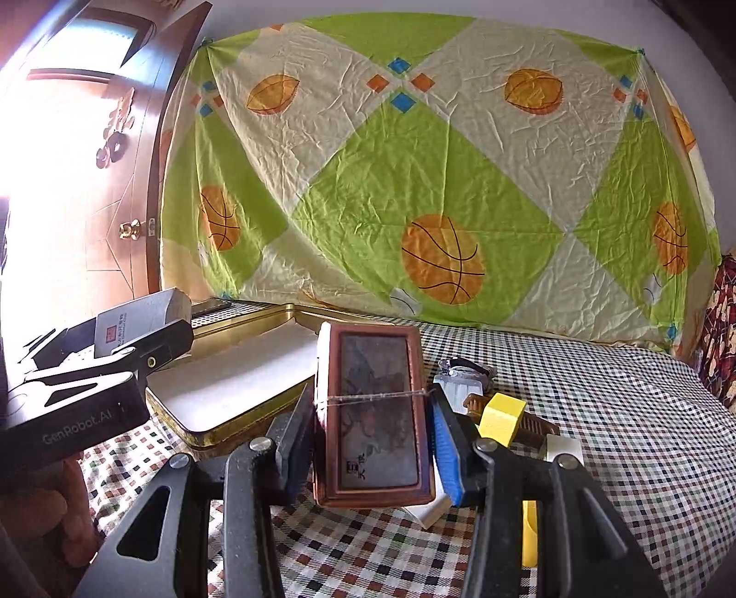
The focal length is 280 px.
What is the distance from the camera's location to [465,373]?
0.940 feet

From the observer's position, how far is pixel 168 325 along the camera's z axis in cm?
12.0

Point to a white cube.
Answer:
[564, 449]

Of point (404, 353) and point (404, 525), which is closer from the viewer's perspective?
point (404, 353)

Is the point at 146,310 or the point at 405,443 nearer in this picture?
the point at 405,443

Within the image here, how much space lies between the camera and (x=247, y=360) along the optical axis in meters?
0.332

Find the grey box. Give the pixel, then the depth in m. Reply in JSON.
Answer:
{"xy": [134, 318], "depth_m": 0.129}

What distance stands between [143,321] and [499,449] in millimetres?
186

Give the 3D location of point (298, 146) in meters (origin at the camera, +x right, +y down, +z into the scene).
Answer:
(-0.149, -0.349, 0.489)

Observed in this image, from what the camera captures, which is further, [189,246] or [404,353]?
[189,246]

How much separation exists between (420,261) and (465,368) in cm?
25.7

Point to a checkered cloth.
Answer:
(621,414)

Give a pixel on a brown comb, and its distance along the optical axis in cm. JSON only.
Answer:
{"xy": [536, 426], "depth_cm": 19.8}

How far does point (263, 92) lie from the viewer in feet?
1.534

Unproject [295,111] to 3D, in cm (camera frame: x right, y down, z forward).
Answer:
(-16.1, -43.7, 46.9)

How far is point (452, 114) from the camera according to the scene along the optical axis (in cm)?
41.0

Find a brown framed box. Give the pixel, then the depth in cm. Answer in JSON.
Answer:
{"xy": [373, 414], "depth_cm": 9.6}

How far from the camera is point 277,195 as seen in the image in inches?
21.21

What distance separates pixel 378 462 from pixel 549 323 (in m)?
0.510

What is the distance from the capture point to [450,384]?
273 millimetres

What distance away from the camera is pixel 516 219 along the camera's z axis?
0.434 metres

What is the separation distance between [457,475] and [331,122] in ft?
1.950

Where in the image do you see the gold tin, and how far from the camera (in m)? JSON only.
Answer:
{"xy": [239, 428], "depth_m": 0.157}
